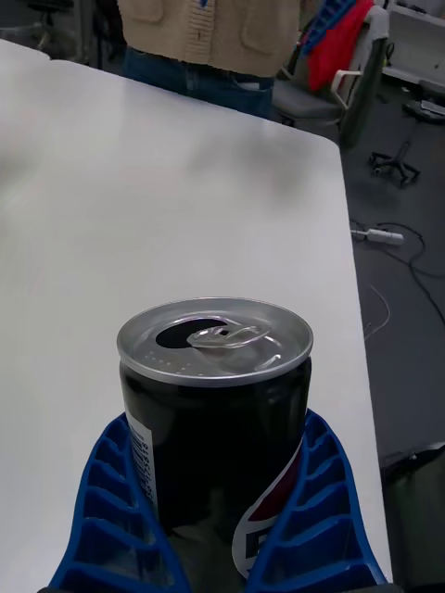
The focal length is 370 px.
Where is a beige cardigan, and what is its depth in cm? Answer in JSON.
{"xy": [218, 32], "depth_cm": 63.3}
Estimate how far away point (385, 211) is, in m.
2.297
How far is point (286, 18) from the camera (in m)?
0.647
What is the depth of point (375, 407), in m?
1.272
